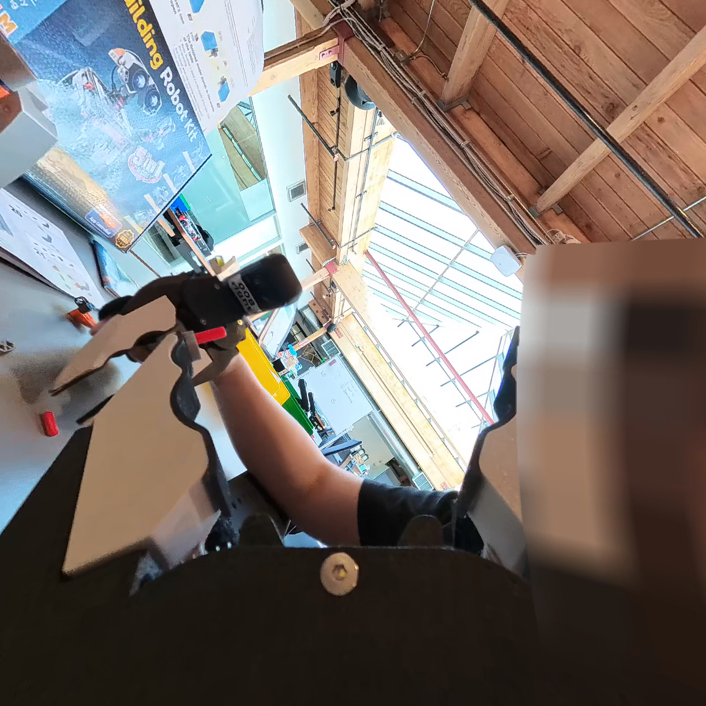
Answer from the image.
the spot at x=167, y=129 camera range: 0.433 m
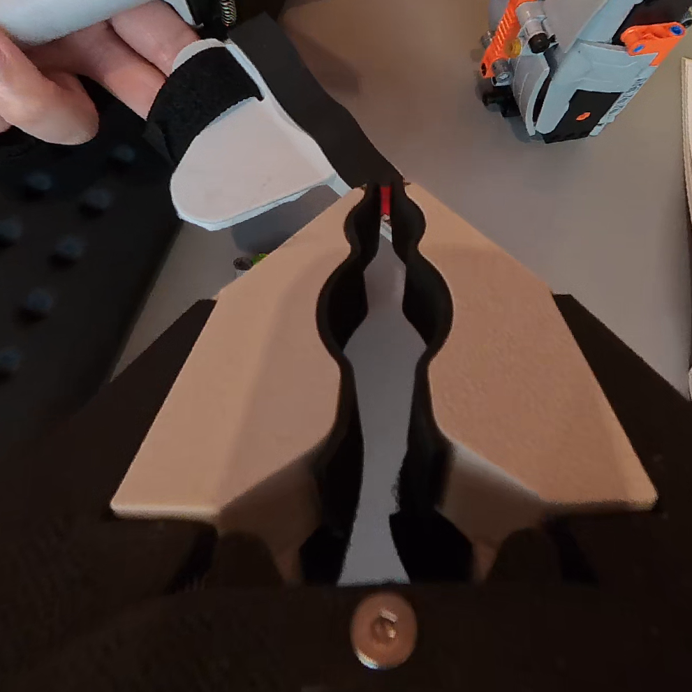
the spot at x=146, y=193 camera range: 0.220 m
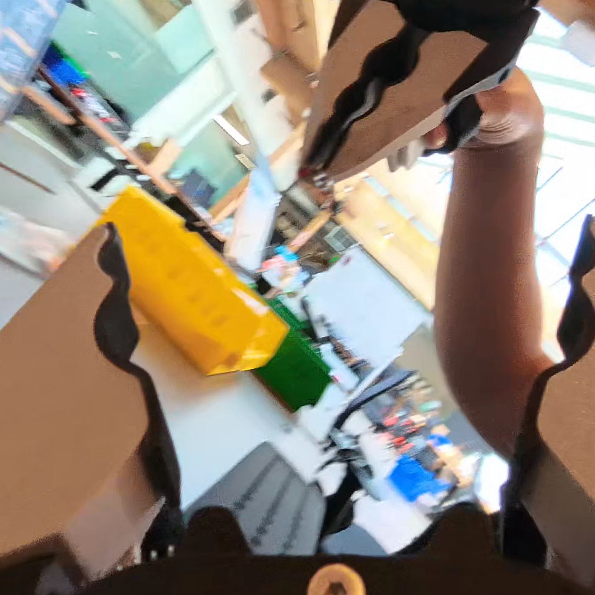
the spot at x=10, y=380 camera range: 0.087 m
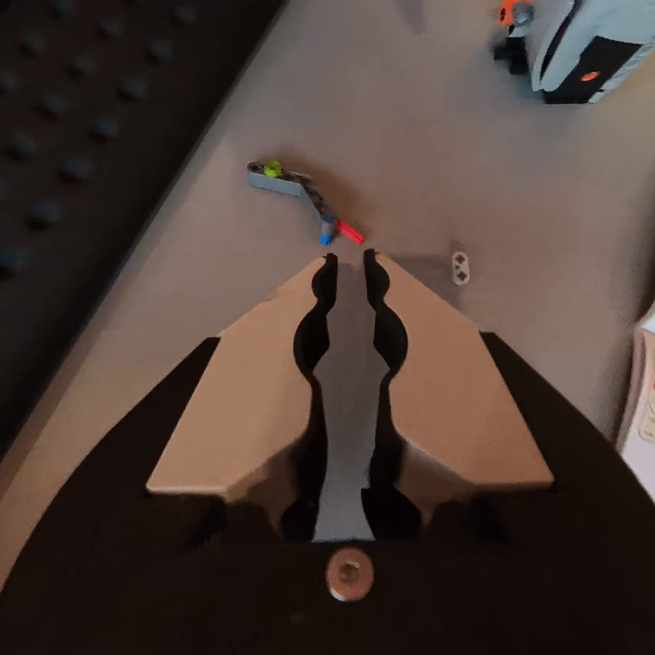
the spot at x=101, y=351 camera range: 0.178 m
